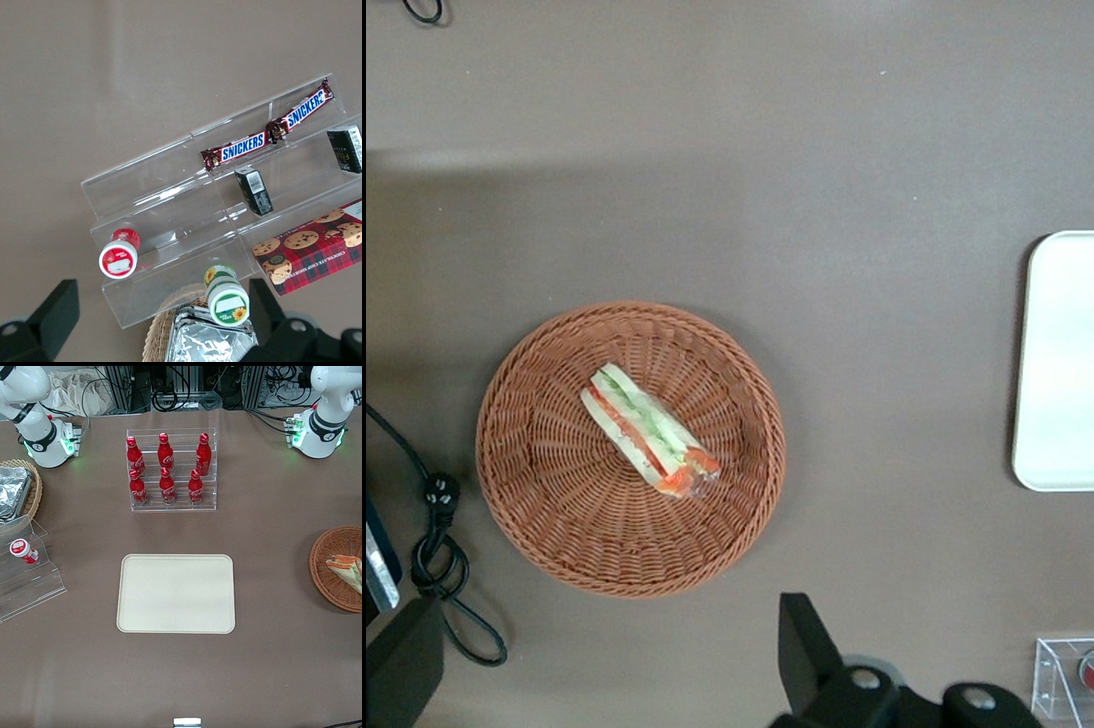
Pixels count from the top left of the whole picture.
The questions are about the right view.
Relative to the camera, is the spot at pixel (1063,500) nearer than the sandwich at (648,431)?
Nope.
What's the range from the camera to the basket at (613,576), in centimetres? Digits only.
57
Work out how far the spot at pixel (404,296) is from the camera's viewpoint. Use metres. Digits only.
0.57
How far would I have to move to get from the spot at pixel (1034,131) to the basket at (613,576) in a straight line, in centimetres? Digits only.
59
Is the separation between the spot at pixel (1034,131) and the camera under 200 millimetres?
Nope.
